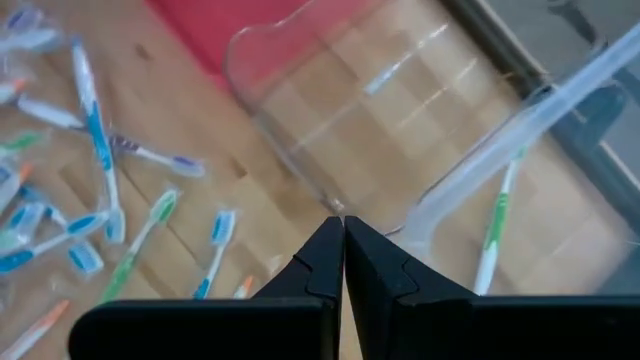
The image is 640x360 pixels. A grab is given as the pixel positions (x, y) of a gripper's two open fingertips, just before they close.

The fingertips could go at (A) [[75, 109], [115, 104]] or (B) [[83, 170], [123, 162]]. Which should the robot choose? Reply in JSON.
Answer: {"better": "A", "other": "slips"}

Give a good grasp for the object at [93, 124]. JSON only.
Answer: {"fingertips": [[77, 119], [116, 109]]}

